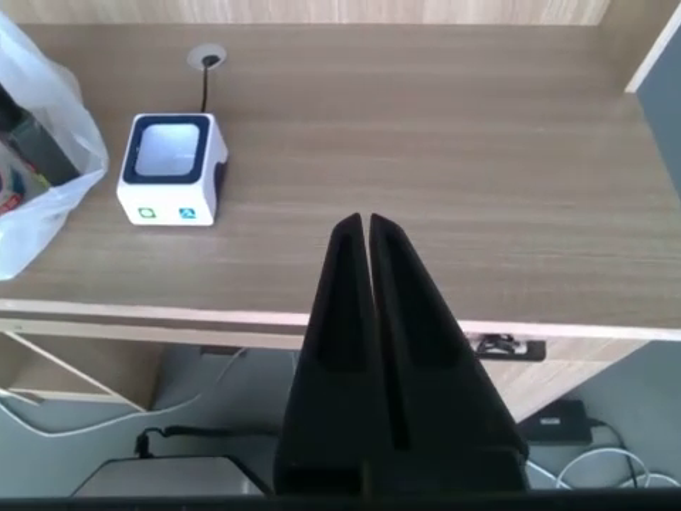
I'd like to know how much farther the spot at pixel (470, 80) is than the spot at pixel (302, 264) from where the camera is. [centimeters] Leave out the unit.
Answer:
14.3
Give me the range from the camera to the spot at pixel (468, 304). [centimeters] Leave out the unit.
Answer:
46.7
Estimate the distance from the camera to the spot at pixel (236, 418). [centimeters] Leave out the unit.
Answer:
108.1
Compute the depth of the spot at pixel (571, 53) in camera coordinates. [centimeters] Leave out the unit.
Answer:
65.8
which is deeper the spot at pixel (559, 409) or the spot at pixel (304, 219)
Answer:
spot at pixel (559, 409)
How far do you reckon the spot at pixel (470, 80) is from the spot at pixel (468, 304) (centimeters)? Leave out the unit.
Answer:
33.5
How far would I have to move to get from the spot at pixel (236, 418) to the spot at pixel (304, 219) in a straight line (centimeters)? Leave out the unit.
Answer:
73.2
